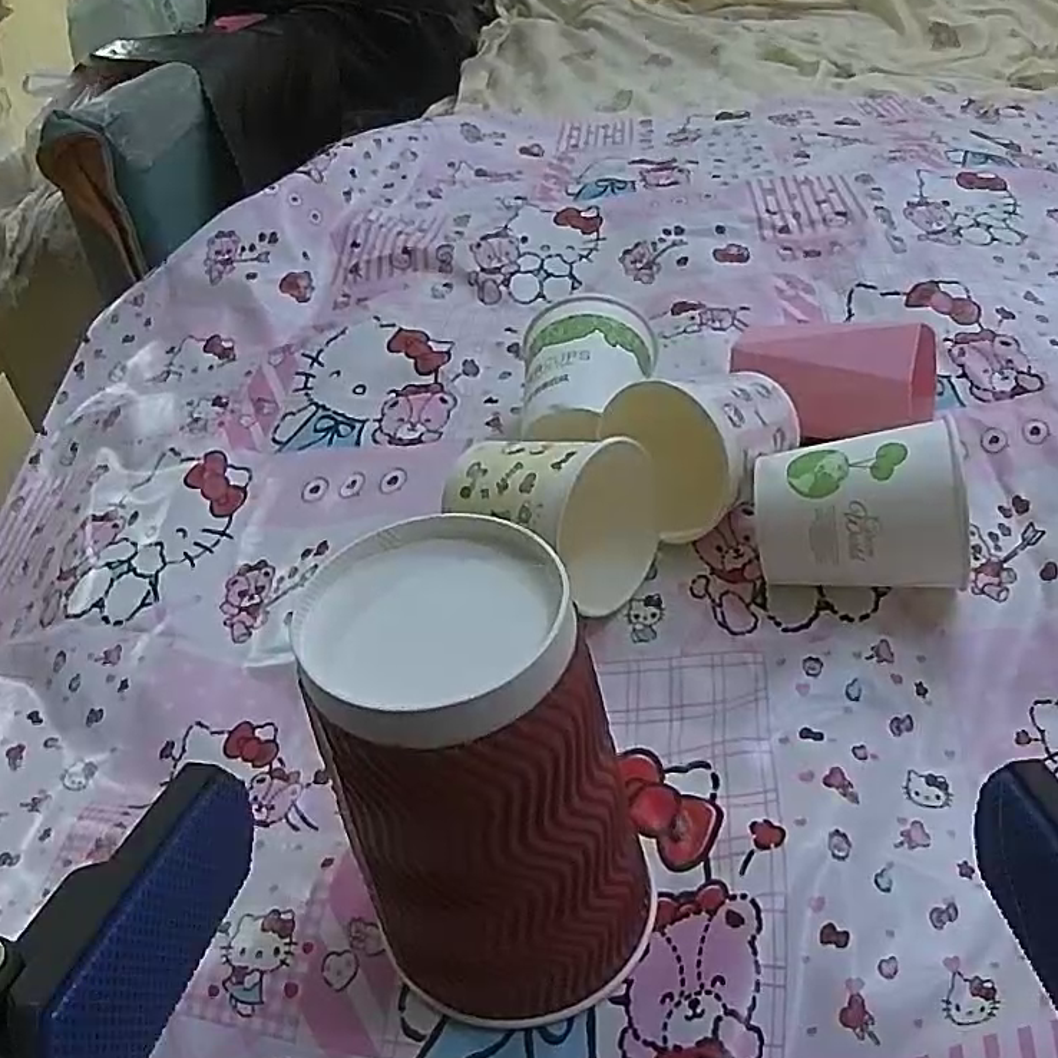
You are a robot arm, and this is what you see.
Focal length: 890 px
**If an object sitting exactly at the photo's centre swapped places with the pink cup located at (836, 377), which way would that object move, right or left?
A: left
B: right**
B

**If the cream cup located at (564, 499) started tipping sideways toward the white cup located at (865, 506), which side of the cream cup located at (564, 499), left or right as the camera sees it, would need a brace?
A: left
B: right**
B

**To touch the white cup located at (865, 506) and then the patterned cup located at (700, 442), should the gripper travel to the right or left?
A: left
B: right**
A

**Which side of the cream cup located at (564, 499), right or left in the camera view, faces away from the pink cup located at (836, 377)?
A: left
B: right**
A

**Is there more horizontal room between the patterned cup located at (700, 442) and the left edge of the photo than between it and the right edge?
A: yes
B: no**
A

